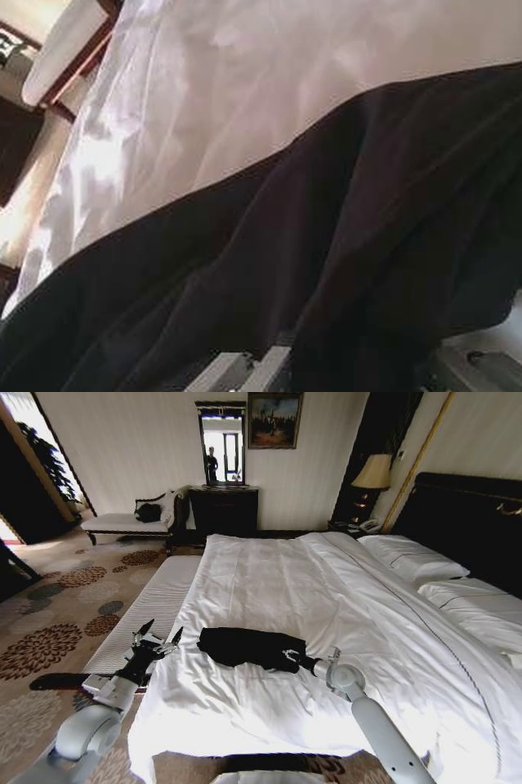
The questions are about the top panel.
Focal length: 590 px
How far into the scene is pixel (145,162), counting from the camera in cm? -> 52.0
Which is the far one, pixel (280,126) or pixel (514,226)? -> pixel (280,126)
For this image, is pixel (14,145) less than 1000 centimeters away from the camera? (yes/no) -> yes
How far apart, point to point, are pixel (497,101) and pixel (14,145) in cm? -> 518.8
